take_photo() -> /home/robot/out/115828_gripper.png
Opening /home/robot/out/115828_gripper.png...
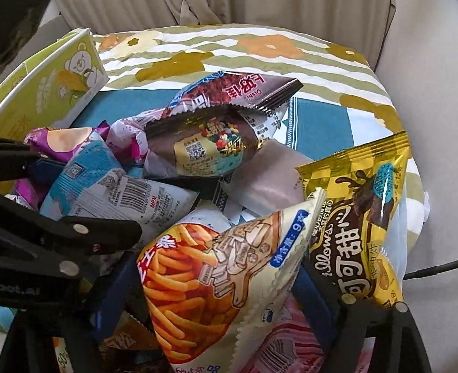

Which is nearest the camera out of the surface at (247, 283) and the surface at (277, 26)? surface at (247, 283)
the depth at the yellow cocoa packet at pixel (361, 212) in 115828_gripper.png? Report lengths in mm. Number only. 93
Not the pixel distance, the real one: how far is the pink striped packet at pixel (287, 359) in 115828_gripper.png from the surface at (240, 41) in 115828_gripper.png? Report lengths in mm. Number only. 980
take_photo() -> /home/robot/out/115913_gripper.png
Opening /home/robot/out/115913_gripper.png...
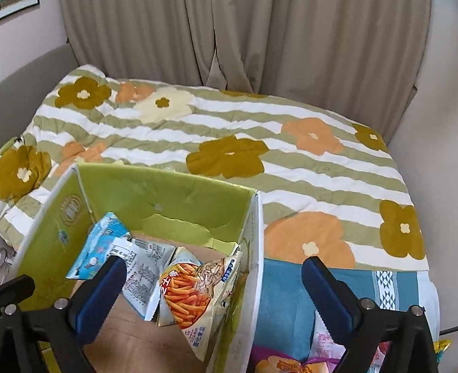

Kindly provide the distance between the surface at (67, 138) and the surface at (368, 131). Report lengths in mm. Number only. 1455
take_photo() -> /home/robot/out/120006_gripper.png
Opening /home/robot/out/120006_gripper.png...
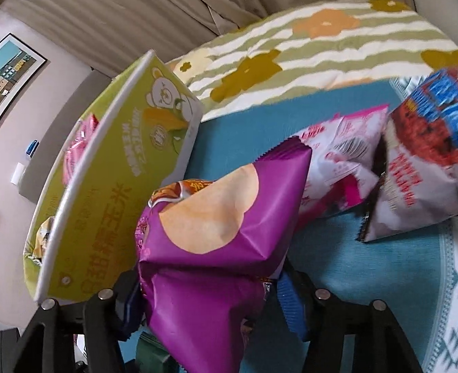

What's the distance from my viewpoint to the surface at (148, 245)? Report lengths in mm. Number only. 79
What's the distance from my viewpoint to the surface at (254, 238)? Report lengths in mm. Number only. 78
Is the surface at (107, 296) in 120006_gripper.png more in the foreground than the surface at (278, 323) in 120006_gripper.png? yes
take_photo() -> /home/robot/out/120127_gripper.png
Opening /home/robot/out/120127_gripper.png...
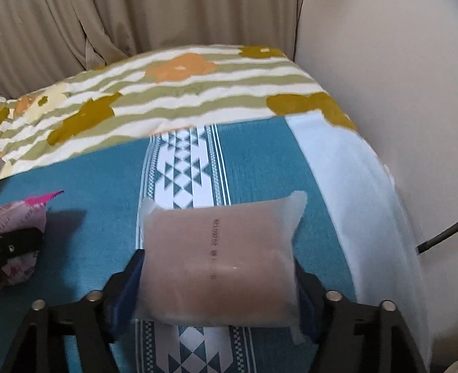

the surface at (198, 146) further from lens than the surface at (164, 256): yes
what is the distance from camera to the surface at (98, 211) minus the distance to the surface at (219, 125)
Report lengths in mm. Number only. -67
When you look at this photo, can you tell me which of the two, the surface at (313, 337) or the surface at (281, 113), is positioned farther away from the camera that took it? surface at (281, 113)
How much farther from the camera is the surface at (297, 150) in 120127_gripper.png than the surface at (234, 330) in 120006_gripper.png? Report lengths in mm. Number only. 118
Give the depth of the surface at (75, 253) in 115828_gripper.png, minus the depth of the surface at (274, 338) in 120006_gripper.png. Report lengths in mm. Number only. -57
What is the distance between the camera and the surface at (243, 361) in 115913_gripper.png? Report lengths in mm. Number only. 115
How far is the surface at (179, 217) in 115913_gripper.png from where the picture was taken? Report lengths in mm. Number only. 277
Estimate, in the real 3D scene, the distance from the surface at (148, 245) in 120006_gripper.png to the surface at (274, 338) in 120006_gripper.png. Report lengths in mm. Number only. 116
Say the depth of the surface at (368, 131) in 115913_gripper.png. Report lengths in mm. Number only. 950
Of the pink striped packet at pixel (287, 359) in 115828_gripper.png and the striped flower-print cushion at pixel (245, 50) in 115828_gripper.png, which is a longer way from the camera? striped flower-print cushion
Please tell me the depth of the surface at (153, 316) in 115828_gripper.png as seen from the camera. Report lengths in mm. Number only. 75
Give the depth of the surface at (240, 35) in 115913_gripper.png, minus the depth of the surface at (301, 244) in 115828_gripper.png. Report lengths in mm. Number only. 777
